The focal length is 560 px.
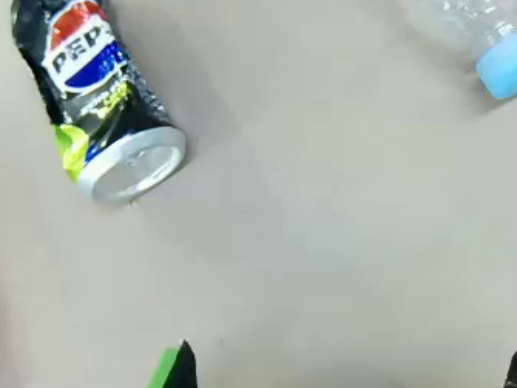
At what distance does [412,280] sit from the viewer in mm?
229

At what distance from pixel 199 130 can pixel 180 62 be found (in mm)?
38

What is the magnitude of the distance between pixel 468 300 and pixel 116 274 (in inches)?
6.42

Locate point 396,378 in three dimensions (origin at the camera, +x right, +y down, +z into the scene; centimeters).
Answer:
(5.8, 7.8, 22.4)

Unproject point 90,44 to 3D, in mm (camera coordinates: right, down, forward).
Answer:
(-75, -67, 236)

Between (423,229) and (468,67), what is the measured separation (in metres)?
0.08

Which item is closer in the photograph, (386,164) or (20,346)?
(386,164)

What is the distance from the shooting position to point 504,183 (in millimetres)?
226

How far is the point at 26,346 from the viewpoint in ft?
0.89

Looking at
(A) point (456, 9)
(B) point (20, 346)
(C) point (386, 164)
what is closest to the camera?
(A) point (456, 9)

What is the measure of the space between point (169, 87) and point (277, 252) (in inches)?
3.86

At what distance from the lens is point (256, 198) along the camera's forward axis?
0.825ft

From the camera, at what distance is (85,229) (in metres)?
0.27

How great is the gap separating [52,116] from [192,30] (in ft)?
0.27

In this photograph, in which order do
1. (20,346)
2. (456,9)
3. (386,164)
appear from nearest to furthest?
1. (456,9)
2. (386,164)
3. (20,346)

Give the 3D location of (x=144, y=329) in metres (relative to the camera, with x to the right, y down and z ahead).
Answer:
(-0.055, 0.063, 0.255)

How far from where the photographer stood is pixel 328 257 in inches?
9.43

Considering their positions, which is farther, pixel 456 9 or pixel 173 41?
pixel 173 41

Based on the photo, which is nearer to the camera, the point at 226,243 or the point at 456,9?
the point at 456,9

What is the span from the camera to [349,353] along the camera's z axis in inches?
9.09

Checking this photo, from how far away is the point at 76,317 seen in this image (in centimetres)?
26.5

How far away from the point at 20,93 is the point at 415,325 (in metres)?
0.24

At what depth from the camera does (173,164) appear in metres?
0.26
